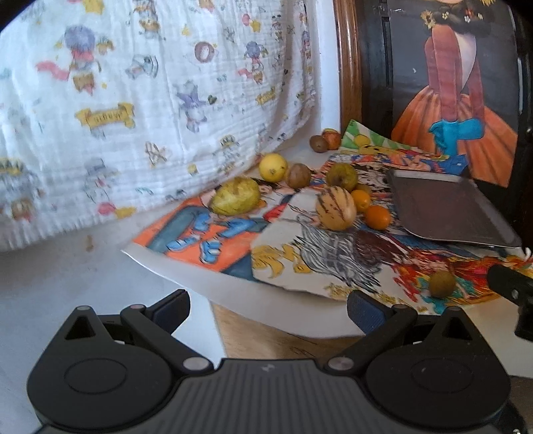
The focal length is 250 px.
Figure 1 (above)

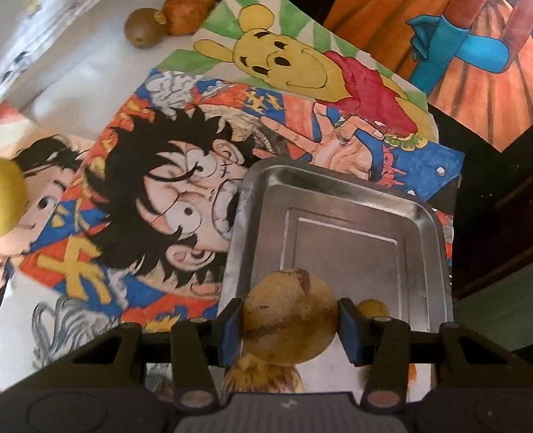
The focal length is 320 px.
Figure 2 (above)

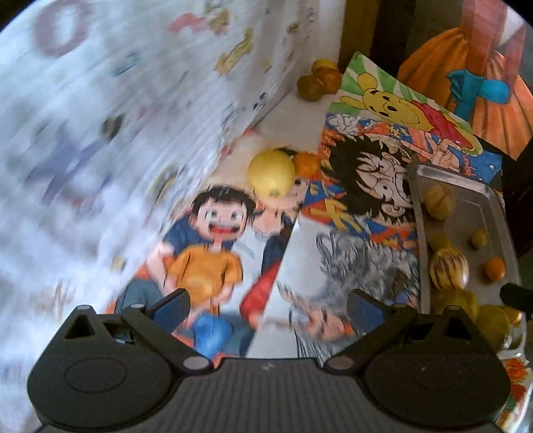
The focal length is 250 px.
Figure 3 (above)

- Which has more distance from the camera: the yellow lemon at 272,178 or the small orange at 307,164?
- The small orange
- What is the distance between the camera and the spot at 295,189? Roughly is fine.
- Approximately 31 cm
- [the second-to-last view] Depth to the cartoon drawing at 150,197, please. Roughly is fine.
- Approximately 24 cm
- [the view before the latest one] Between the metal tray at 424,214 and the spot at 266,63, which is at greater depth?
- The spot at 266,63
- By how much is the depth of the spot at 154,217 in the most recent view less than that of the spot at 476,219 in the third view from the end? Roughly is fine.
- 10 cm
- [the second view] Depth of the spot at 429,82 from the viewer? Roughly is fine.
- Approximately 63 cm
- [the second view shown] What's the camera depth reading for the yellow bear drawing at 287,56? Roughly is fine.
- Approximately 41 cm
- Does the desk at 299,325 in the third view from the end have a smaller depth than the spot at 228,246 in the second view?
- Yes
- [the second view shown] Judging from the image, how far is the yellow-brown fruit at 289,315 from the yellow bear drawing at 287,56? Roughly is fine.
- Approximately 38 cm
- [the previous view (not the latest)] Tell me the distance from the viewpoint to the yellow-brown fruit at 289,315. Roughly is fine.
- Approximately 14 cm
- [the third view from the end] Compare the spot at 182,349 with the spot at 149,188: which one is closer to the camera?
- The spot at 182,349
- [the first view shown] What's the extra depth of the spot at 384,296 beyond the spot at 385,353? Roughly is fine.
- Approximately 12 cm
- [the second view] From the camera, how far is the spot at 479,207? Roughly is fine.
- Approximately 86 cm
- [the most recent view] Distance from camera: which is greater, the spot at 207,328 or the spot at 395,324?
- The spot at 207,328
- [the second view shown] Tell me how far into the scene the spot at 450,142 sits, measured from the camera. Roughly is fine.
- Approximately 74 cm
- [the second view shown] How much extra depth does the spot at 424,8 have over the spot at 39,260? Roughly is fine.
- Approximately 31 cm
